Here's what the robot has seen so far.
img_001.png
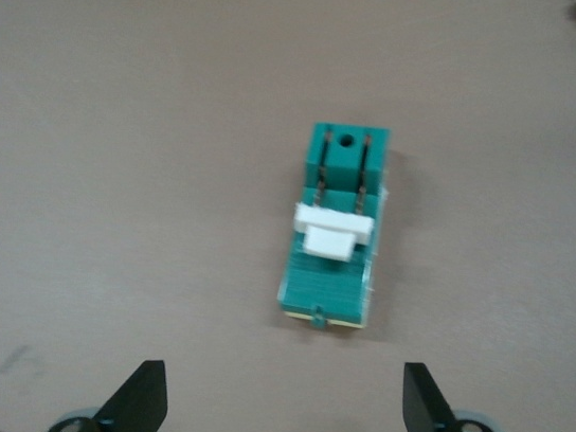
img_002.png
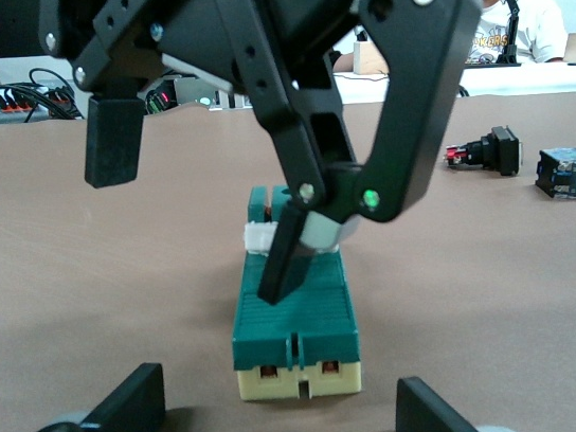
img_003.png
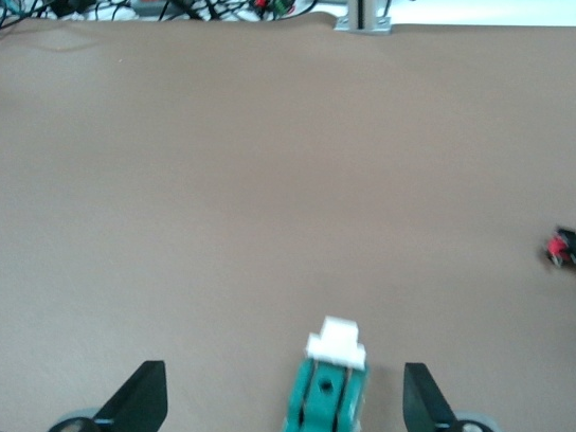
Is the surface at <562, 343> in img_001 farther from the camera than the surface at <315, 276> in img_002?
yes
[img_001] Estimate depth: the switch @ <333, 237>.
20.0 cm
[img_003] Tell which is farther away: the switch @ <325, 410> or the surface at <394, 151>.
the surface at <394, 151>
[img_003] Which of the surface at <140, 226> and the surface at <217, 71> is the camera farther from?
the surface at <217, 71>
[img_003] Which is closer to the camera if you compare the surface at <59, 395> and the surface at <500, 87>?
the surface at <59, 395>
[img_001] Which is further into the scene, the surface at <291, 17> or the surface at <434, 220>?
the surface at <291, 17>
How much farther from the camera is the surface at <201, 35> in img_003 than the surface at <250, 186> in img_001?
38.9 cm
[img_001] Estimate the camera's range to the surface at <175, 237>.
26.6 cm
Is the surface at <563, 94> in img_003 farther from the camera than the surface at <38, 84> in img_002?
no
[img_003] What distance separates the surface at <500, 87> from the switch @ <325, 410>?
43.5 cm
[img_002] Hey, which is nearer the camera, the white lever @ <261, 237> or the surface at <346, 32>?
the surface at <346, 32>
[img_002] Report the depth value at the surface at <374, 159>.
10.8 cm
